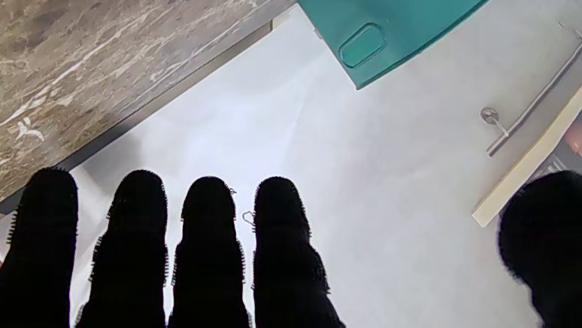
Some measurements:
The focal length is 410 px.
### Estimate, in the real 3D scene, the distance from pixel (17,60) to pixel (169,141). I need it in cm. No need to be exact.
Around 38cm.

### Next, the distance between pixel (566,138) and pixel (396,16). I need it in cm. No need to be exact.
Close to 51cm.

### Find the distance between pixel (65,11) and the camera. I need it in cm. No need to be exact.
It's roughly 20cm from the lens.

### Is pixel (392,203) nearer the camera than pixel (17,60) is? Yes or no?
no

### Given pixel (169,141) and pixel (566,138), return the one closer to the camera.
Pretty sure it's pixel (169,141).

### Please estimate how far pixel (65,11) lies from pixel (198,110). I need it in cm. No need to be exact.
I'd say 41cm.

